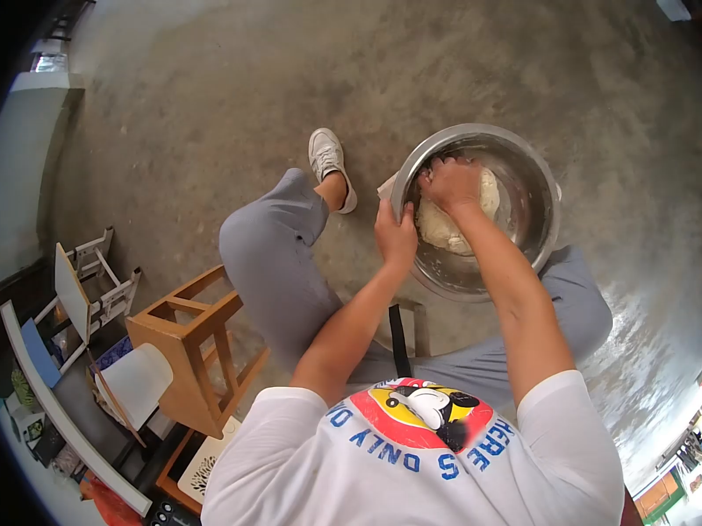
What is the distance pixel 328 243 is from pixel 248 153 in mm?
383

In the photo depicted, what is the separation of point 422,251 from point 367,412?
36.8 centimetres

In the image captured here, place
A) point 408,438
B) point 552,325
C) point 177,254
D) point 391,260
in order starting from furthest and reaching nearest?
point 177,254
point 391,260
point 552,325
point 408,438

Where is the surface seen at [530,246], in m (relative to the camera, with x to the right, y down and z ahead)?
(0.367, -0.037, 0.464)

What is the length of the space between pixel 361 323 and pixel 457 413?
200 millimetres

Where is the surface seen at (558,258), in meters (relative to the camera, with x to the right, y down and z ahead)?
(0.428, -0.012, 0.437)

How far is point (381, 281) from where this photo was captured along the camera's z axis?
413 millimetres

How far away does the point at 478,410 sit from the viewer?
215 mm

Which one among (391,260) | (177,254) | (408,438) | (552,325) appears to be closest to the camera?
(408,438)

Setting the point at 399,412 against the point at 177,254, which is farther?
the point at 177,254

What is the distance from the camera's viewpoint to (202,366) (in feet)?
1.64

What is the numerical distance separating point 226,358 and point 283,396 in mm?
433

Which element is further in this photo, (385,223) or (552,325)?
(385,223)

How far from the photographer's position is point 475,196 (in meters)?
0.43

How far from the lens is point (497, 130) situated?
1.248 ft

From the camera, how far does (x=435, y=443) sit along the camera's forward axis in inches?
7.37

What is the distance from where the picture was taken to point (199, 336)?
0.50m

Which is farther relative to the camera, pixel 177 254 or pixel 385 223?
pixel 177 254

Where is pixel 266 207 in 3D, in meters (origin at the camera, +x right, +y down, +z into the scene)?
(-0.118, -0.077, 0.358)

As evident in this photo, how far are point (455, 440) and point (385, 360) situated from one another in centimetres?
25.2

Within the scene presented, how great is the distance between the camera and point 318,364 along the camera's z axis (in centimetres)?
35.9

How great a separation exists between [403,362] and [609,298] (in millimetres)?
980

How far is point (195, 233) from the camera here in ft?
2.84
